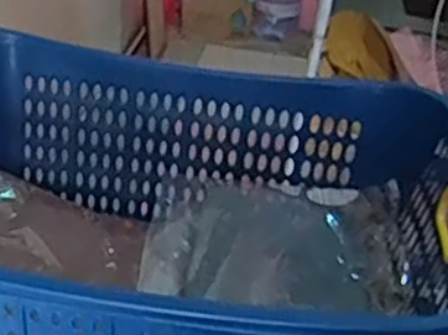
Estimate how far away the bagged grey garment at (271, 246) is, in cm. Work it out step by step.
Endpoints: (145, 241), (400, 253)
Actual size ~ 27.5 cm
Size in the image = sqrt((400 - 145)**2 + (253 - 241)**2) = 255 px
Focal length ~ 760 px
Distance = focal length * actual size / size in the image = 760 * 27.5 / 255 = 82.0 cm
